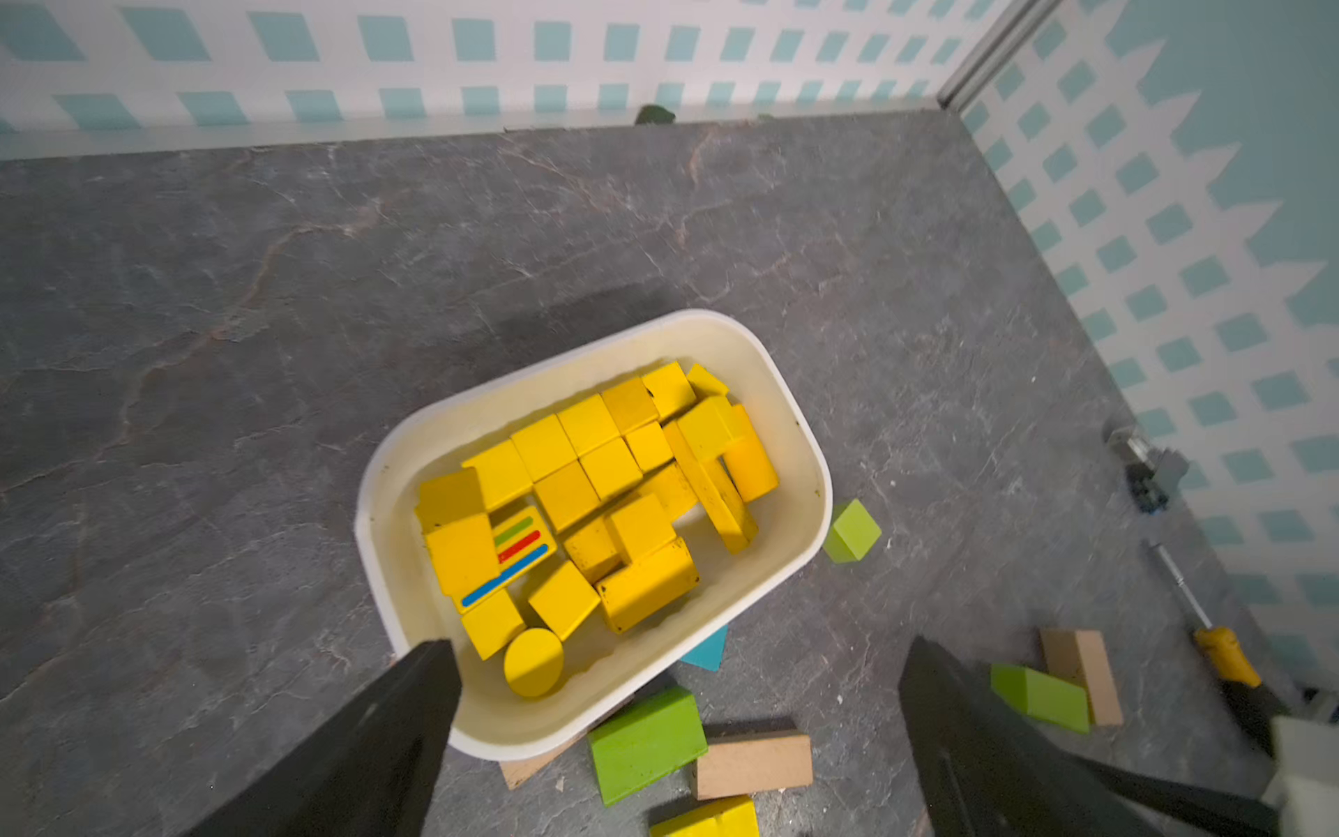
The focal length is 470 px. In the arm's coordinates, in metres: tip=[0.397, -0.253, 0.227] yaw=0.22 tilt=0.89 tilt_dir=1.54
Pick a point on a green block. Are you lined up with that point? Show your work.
Green block: pixel (653, 739)
Where the gripper would land, going straight down: (573, 631)
Gap right in the image: about 0.044 m
Gap up in the image: about -0.050 m
Image right, in the arm's axes = (cos(yaw), sin(yaw)) = (cos(0.22), sin(0.22)) = (0.976, 0.218)
Image up, in the arm's axes = (-sin(yaw), cos(yaw)) = (-0.218, 0.976)
Move = gap right * image right + gap up * image up = 0.044 * (0.976, 0.218) + (-0.050) * (-0.218, 0.976) = (0.054, -0.039) m
New position = tip + move = (0.397, -0.253) + (0.054, -0.039) = (0.451, -0.292) m
Length of the move = sqrt(0.054^2 + (-0.039)^2) = 0.067 m
Lined up (within 0.02 m)? 0.067 >= 0.02, so no
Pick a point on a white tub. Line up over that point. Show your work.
White tub: pixel (504, 727)
Where the gripper would land, going straight down: (573, 631)
Gap right in the image: about -0.033 m
Gap up in the image: about -0.037 m
Image right, in the arm's axes = (cos(yaw), sin(yaw)) = (cos(0.22), sin(0.22)) = (0.976, 0.218)
Image up, in the arm's axes = (-sin(yaw), cos(yaw)) = (-0.218, 0.976)
Move = gap right * image right + gap up * image up = -0.033 * (0.976, 0.218) + (-0.037) * (-0.218, 0.976) = (-0.024, -0.043) m
New position = tip + move = (0.397, -0.253) + (-0.024, -0.043) = (0.373, -0.296) m
Length of the move = sqrt((-0.024)^2 + (-0.043)^2) = 0.049 m
Lined up to begin with (within 0.02 m)? 0.049 >= 0.02, so no
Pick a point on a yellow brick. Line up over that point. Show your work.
Yellow brick: pixel (546, 451)
Where the gripper would land, going straight down: (573, 631)
Gap right in the image: about -0.025 m
Gap up in the image: about 0.093 m
Image right, in the arm's axes = (cos(yaw), sin(yaw)) = (cos(0.22), sin(0.22)) = (0.976, 0.218)
Image up, in the arm's axes = (-sin(yaw), cos(yaw)) = (-0.218, 0.976)
Move = gap right * image right + gap up * image up = -0.025 * (0.976, 0.218) + 0.093 * (-0.218, 0.976) = (-0.045, 0.085) m
New position = tip + move = (0.397, -0.253) + (-0.045, 0.085) = (0.352, -0.168) m
Length of the move = sqrt((-0.045)^2 + 0.085^2) = 0.096 m
Lined up to begin with (within 0.02 m)? 0.096 >= 0.02, so no
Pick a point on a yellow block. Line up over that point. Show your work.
Yellow block: pixel (662, 577)
Where the gripper would land, going straight down: (573, 631)
Gap right in the image: about 0.048 m
Gap up in the image: about 0.027 m
Image right, in the arm's axes = (cos(yaw), sin(yaw)) = (cos(0.22), sin(0.22)) = (0.976, 0.218)
Image up, in the arm's axes = (-sin(yaw), cos(yaw)) = (-0.218, 0.976)
Move = gap right * image right + gap up * image up = 0.048 * (0.976, 0.218) + 0.027 * (-0.218, 0.976) = (0.041, 0.037) m
New position = tip + move = (0.397, -0.253) + (0.041, 0.037) = (0.438, -0.216) m
Length of the move = sqrt(0.041^2 + 0.037^2) = 0.055 m
Lined up to begin with (within 0.02 m)? 0.055 >= 0.02, so no
